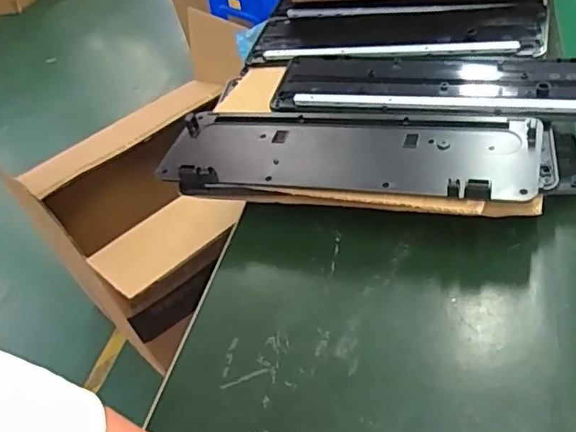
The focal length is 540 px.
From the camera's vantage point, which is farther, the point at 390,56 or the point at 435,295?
the point at 390,56

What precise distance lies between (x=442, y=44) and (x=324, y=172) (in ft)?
0.742

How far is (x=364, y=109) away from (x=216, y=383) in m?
0.298

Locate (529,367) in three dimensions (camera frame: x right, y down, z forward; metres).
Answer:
(0.176, 0.110, 0.373)

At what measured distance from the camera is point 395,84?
57.2cm

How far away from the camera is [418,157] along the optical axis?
48.8 centimetres

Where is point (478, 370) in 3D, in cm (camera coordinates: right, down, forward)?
(14.1, 11.4, 38.1)

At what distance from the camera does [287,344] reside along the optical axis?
0.436m

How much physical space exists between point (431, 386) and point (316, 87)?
344 millimetres

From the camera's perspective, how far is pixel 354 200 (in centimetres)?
47.5

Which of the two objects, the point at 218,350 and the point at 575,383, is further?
the point at 218,350

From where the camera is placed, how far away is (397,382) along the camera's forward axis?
15.31 inches

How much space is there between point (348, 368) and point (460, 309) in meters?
0.105

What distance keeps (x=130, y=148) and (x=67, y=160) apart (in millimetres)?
127

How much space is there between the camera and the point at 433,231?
48.8 centimetres

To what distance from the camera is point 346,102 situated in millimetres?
564

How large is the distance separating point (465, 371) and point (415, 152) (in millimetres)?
203

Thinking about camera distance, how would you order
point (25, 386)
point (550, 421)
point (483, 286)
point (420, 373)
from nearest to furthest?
point (25, 386) < point (550, 421) < point (420, 373) < point (483, 286)

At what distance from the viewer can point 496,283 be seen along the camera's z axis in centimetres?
43.9

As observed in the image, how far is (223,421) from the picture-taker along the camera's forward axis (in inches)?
15.70

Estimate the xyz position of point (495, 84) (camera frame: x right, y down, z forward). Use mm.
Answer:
(210, -133, 535)

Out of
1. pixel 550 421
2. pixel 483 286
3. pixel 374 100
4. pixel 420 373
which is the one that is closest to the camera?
pixel 550 421

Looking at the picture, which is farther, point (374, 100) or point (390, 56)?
point (390, 56)
